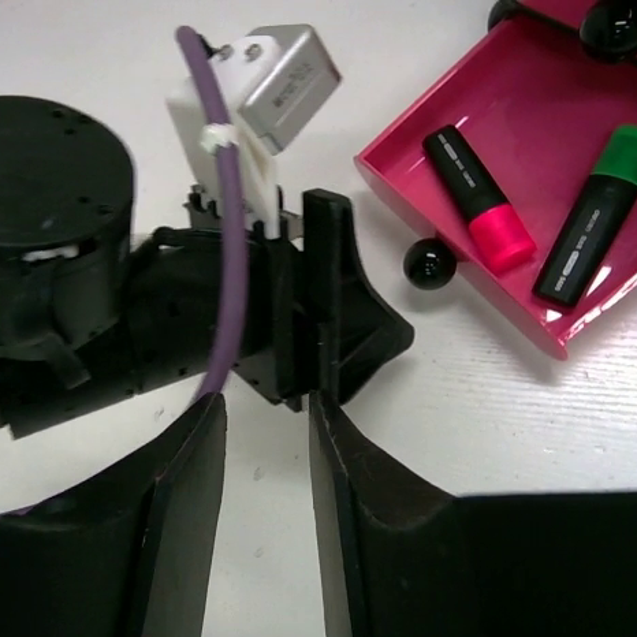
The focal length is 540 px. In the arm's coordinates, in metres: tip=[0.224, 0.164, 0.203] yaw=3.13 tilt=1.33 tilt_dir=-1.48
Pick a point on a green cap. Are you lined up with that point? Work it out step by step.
Green cap: at (629, 155)
Going straight down, the gripper lands at: (405, 491)
Gap right in the image ≈ 0.144 m
Gap up in the image ≈ 0.158 m
Image right, in the arm's axes = (cos(yaw), sin(yaw)) = (cos(3.13), sin(3.13)) = (-1.000, 0.012)
Image up, in the arm's axes = (-sin(yaw), cos(yaw)) = (-0.012, -1.000)
Move = gap right · image right + gap up · image up = 0.144 · (-1.000, 0.012) + 0.158 · (-0.012, -1.000) = (-0.146, -0.156) m
Target = tip + move = (0.224, 0.164) + (-0.146, -0.156) = (0.078, 0.008) m
Length of the move = √((-0.146)² + (-0.156)²) = 0.214 m
Lined up (within 0.02 m)? 0.214 ≥ 0.02, so no
